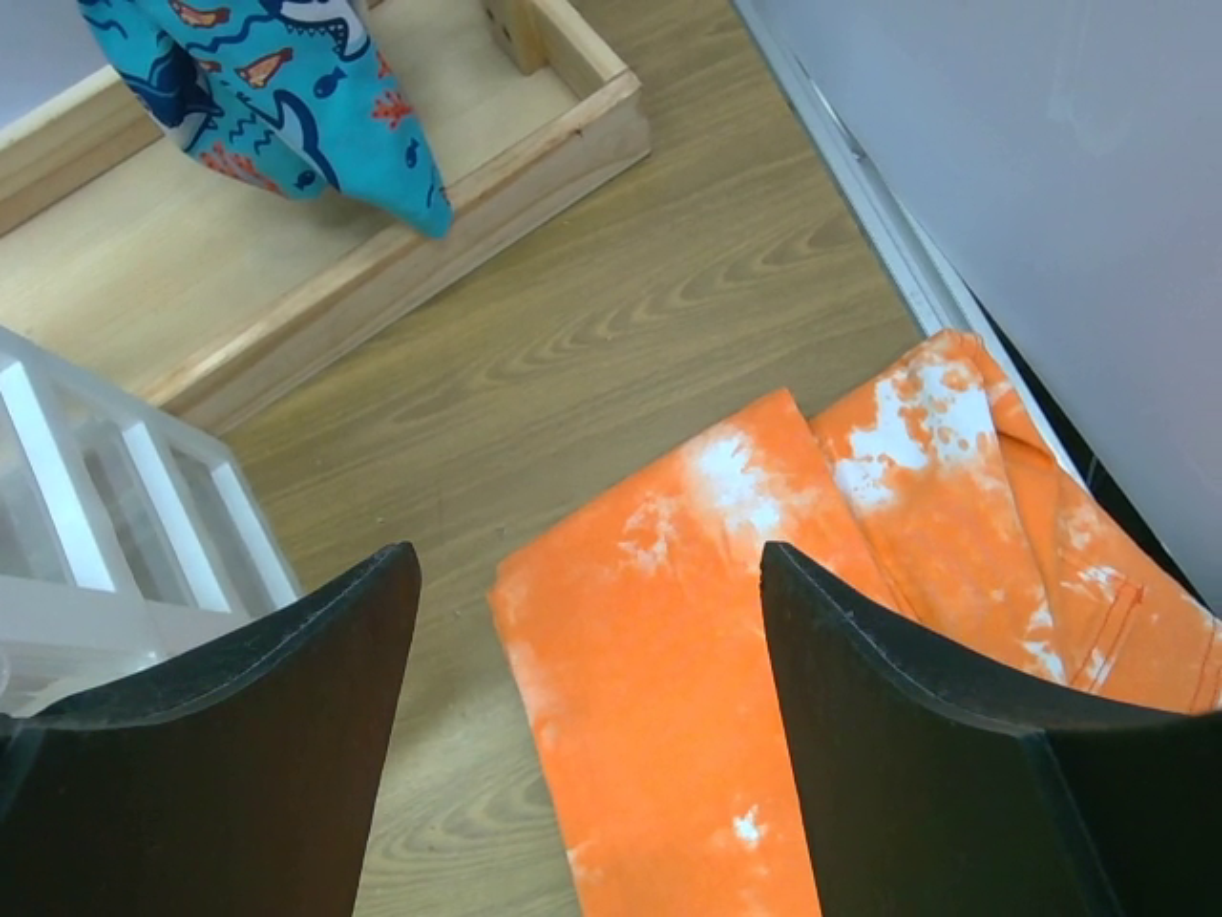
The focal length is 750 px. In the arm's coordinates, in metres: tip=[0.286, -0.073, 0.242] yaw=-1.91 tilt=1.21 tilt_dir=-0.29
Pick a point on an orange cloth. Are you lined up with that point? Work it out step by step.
Orange cloth: at (927, 491)
Spot straight below the gripper: (662, 652)
Error right in the image ≈ 0.120 m
Error up in the image ≈ 0.065 m
Image right, in the arm's axes = (cos(yaw), sin(yaw)) = (cos(-1.91), sin(-1.91)) = (-0.333, -0.943)
Image up, in the arm's axes = (-sin(yaw), cos(yaw)) = (0.943, -0.333)
Move = error right × image right + error up × image up = 0.120 × (-0.333, -0.943) + 0.065 × (0.943, -0.333) = (0.021, -0.135) m
New position = tip + move = (0.286, -0.073) + (0.021, -0.135) = (0.307, -0.208) m
Length of the move = √(0.021² + (-0.135)²) = 0.137 m
Lined up (within 0.02 m)? 0.137 ≥ 0.02, so no
